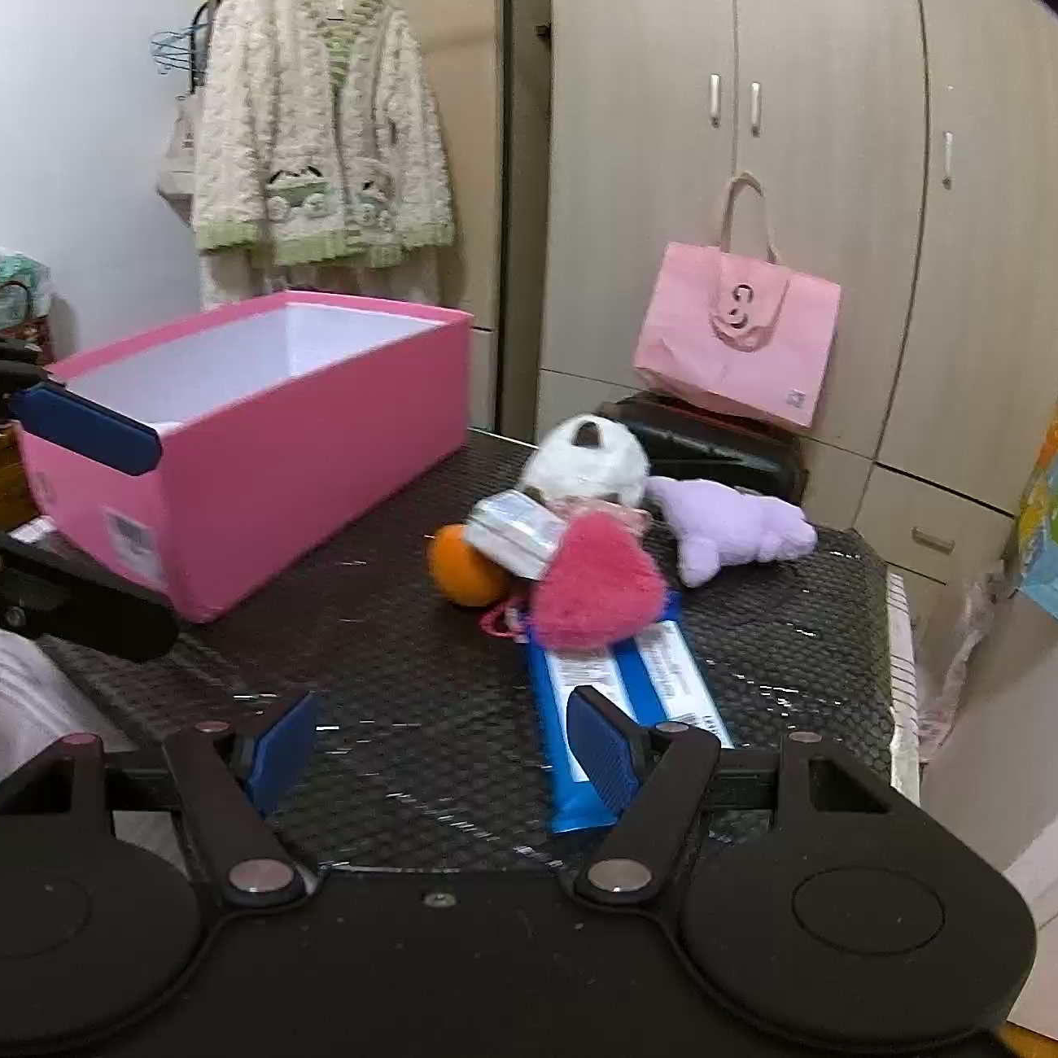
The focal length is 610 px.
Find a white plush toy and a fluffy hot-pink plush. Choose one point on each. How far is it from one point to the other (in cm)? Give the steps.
White plush toy: pixel (590, 456), depth: about 35.2 cm
Fluffy hot-pink plush: pixel (599, 592), depth: about 25.6 cm
Gap across the image: about 8.0 cm
Depth gap = 35.2 - 25.6 = 9.6 cm
Distance = sqrt(gap across the image^2 + depth gap^2) = sqrt(8.0^2 + 9.6^2) = 12.5 cm
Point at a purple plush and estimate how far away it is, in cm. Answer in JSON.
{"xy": [721, 526], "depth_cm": 33.6}
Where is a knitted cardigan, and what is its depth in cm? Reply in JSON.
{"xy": [323, 159], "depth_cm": 93.6}
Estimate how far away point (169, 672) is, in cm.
27.9
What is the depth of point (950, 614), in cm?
86.5
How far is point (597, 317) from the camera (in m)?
1.078
